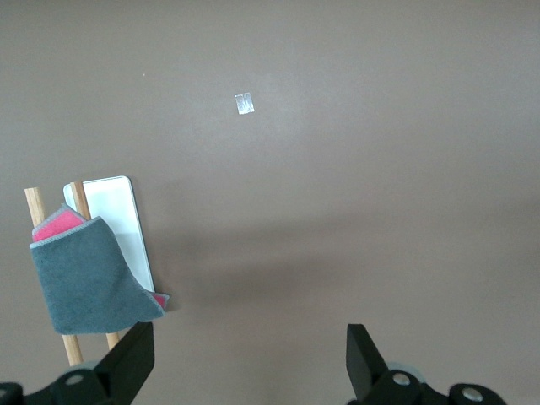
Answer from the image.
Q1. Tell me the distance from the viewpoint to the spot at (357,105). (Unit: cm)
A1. around 52.0 cm

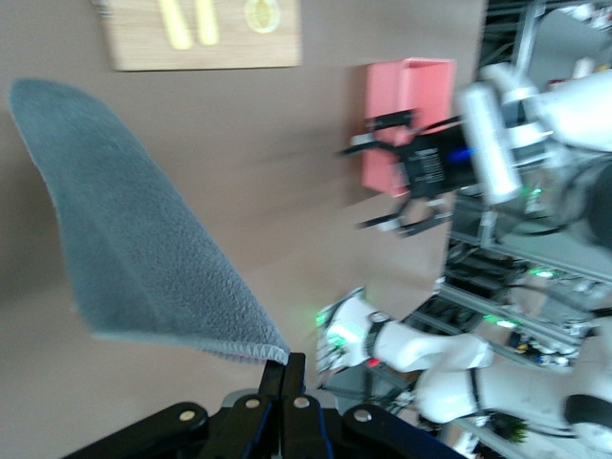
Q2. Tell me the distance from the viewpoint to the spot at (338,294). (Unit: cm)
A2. around 99.0 cm

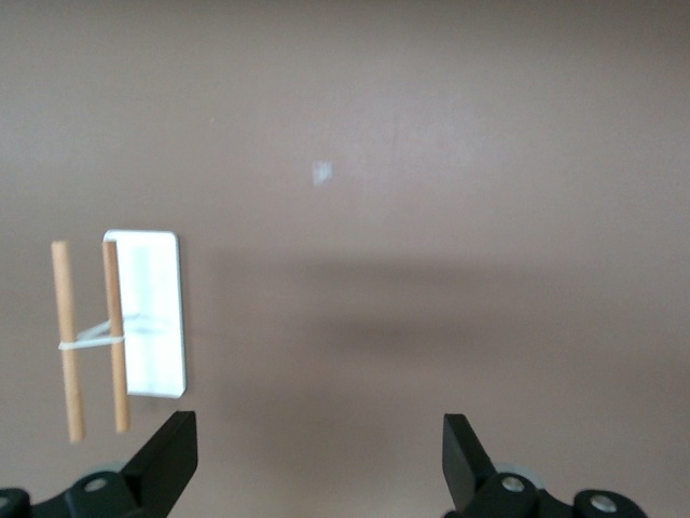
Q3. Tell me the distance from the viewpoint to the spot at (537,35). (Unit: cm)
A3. around 48.4 cm

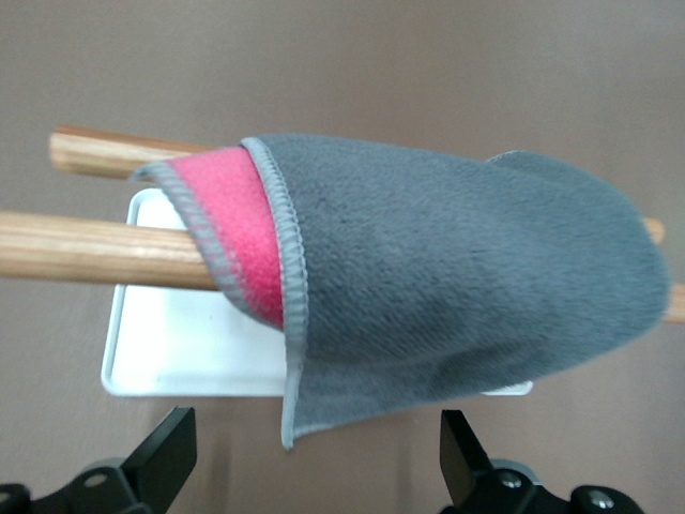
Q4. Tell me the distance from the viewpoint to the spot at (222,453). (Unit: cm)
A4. around 20.4 cm

